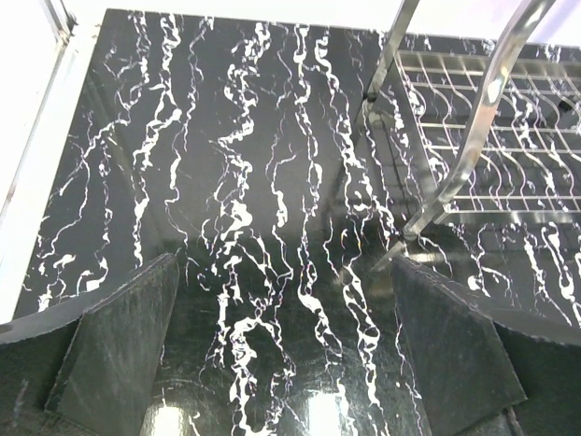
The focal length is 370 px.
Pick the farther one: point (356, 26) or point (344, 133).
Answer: point (356, 26)
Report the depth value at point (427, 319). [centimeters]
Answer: 11.3
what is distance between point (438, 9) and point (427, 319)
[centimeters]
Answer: 73.9
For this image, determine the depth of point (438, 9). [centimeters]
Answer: 67.3
